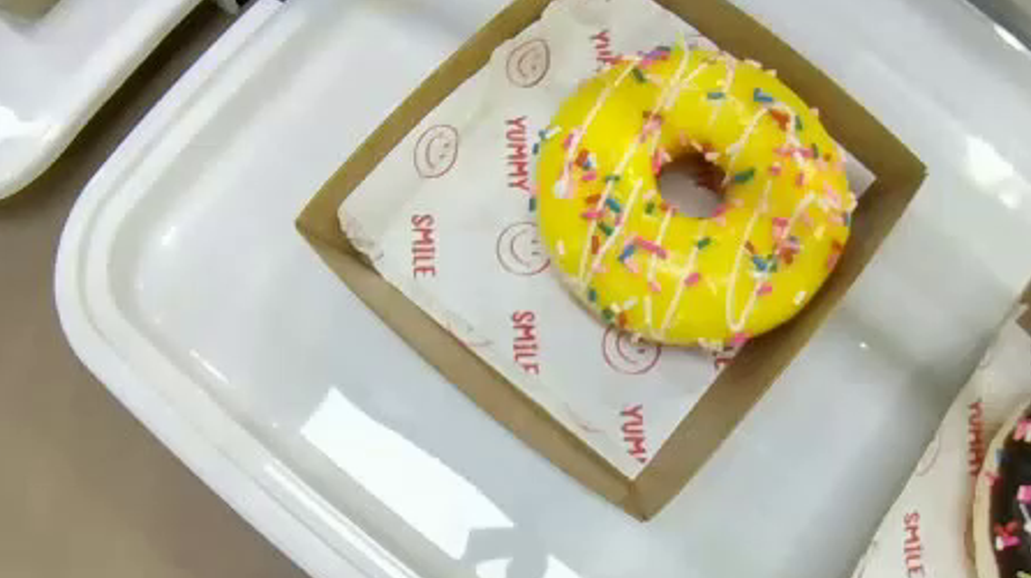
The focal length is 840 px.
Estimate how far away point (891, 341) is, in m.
0.261
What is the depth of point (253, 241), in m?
0.240
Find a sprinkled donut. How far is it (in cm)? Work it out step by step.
Position in the image: (678, 278)
Endpoints: (574, 95), (805, 302)
Size in the image = √((805 − 574)² + (302 − 95)²) = 310 px
True size ≈ 9.0 cm
Depth = focal length × true size / size in the image = 840 × 9.0 / 310 = 24.4 cm
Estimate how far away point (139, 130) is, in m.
0.225
